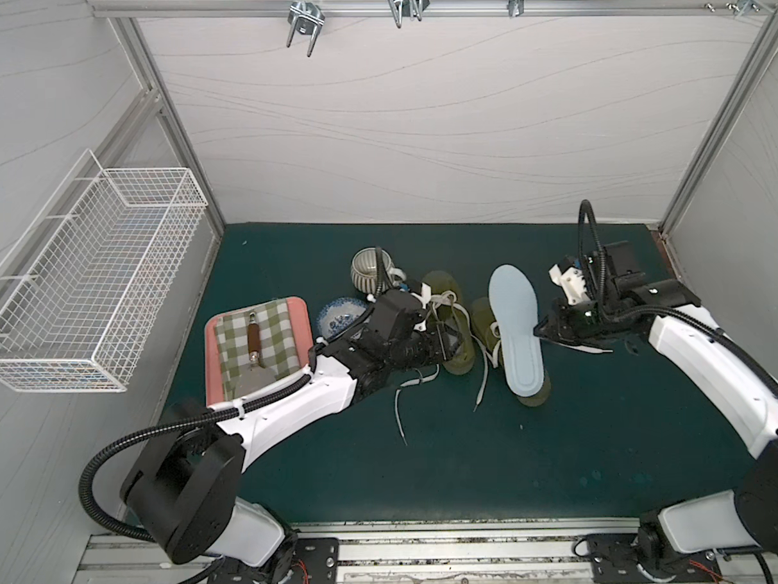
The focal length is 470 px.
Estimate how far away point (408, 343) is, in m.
0.720
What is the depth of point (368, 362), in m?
0.639
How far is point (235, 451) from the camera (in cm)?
43.6
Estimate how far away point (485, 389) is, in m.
0.937
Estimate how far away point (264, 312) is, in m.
1.048
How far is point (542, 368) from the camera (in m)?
0.804
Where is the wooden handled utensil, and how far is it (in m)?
(253, 328), 1.020 m
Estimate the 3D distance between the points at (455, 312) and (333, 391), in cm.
45.6
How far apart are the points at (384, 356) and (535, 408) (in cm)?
41.0
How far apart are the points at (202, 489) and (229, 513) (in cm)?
5.1
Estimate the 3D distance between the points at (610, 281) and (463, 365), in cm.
37.7
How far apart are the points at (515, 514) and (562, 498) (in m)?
0.090
